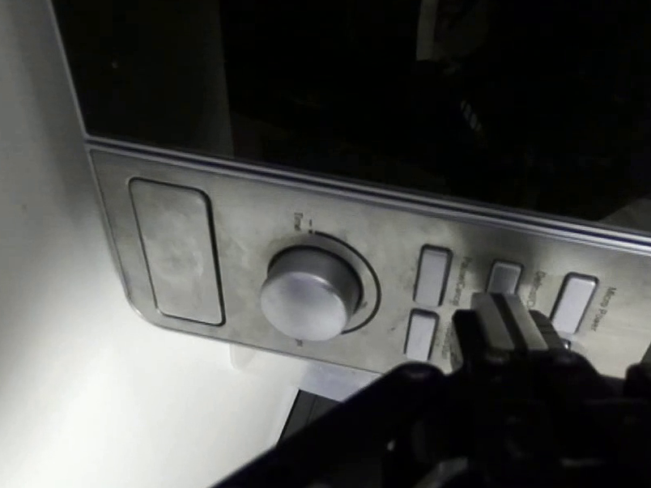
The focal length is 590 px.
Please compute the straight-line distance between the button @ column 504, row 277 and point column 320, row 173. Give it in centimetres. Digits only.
6.3
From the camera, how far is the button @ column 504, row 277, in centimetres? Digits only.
17.4
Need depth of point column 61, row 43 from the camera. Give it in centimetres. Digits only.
17.2
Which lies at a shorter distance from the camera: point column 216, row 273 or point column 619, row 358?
point column 619, row 358
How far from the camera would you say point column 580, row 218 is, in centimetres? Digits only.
15.6
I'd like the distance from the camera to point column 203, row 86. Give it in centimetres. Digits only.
16.8
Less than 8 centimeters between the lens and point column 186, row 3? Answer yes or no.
no
